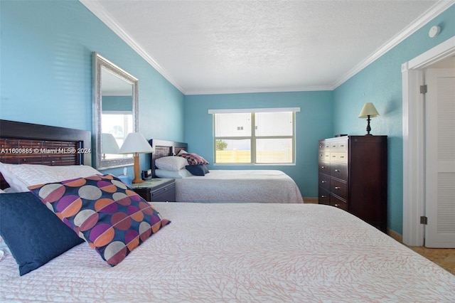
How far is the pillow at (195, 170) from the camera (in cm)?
346.9
